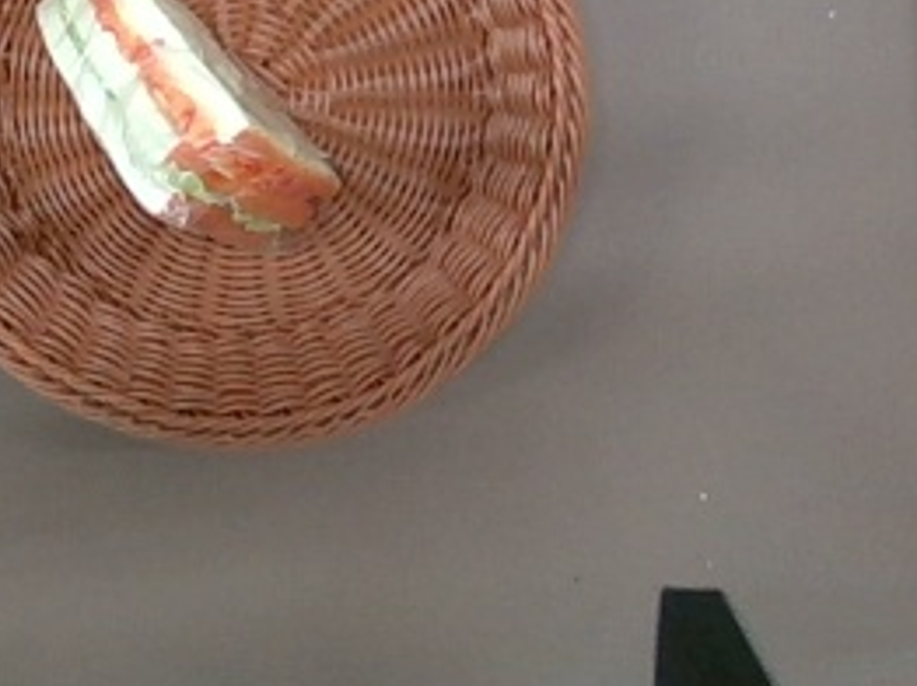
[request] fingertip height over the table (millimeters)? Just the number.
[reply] 451
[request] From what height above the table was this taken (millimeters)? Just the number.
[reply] 599
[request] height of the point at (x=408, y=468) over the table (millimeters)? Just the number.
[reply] 0
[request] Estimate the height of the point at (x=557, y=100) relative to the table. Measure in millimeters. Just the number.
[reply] 55
